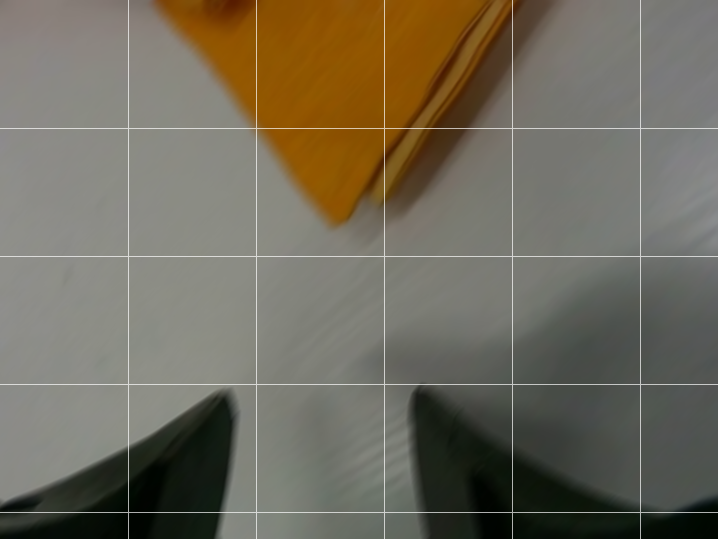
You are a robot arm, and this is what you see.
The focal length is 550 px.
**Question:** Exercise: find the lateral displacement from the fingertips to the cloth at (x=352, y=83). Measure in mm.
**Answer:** 9 millimeters to the right

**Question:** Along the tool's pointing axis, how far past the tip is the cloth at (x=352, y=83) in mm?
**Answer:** approximately 88 millimeters

